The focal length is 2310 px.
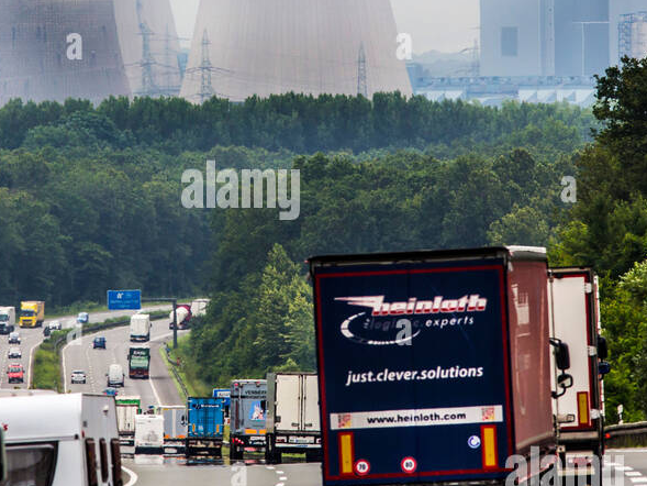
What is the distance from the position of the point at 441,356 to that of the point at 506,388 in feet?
2.42

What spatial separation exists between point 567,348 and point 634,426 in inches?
1265

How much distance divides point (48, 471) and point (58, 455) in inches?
7.3

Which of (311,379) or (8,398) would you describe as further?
(311,379)

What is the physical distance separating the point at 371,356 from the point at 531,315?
2488 mm

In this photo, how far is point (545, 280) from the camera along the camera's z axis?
2650 cm

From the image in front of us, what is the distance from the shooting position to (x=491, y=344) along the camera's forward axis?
23561mm

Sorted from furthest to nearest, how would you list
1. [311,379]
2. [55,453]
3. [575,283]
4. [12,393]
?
[311,379] > [575,283] > [12,393] > [55,453]

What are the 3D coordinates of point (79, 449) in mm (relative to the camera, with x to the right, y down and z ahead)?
(-2401, 2029, 22726)

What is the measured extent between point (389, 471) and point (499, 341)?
173cm

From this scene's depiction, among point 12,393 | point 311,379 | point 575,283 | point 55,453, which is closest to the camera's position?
point 55,453

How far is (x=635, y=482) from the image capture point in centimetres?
3742

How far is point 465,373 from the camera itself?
2357 centimetres

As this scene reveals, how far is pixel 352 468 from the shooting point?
23682mm

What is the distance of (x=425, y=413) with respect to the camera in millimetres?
23553

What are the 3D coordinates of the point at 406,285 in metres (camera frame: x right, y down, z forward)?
(0.85, 0.43, 23.58)

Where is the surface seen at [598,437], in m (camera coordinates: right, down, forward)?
(3.89, 2.75, 32.94)

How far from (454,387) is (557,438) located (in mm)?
4283

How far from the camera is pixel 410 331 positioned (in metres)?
23.7

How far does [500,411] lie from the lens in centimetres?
2358

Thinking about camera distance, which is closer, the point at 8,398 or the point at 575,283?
the point at 8,398

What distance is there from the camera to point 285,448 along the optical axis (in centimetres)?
7313

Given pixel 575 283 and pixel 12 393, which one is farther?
pixel 575 283
